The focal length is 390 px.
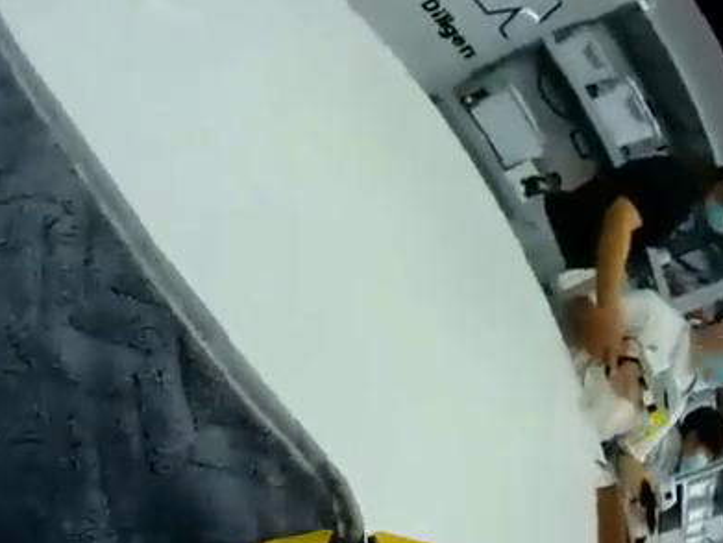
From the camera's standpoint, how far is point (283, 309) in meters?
0.143

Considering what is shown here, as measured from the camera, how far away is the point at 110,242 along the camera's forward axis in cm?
9.4

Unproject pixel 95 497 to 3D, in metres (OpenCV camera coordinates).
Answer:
(-0.058, 0.046, 0.060)

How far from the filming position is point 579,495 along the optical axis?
1.441ft

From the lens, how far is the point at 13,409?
0.055 metres

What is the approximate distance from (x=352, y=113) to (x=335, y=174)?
0.352 feet

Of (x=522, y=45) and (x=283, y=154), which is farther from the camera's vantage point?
(x=522, y=45)

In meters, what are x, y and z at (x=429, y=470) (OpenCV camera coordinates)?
(0.034, 0.094, 0.169)

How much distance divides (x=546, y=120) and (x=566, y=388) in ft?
6.542

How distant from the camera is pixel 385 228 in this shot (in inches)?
9.73

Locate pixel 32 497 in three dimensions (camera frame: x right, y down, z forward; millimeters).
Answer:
(-68, 42, 49)

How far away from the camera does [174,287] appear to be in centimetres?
10.3

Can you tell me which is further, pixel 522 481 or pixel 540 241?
pixel 540 241

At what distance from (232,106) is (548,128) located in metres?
2.373

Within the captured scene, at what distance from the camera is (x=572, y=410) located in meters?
0.578

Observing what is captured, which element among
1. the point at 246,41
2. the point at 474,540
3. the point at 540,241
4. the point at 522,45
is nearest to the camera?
the point at 474,540

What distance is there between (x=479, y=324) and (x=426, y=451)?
0.543 ft

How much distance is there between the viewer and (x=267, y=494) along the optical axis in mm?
94

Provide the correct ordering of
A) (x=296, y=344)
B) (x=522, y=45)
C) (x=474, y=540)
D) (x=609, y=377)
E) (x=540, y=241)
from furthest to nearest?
1. (x=522, y=45)
2. (x=540, y=241)
3. (x=609, y=377)
4. (x=474, y=540)
5. (x=296, y=344)

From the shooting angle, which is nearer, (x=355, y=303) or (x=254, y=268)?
(x=254, y=268)

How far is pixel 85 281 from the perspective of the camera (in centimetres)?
8.2

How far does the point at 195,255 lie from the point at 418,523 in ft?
0.471

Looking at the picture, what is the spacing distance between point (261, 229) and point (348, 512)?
0.111 metres
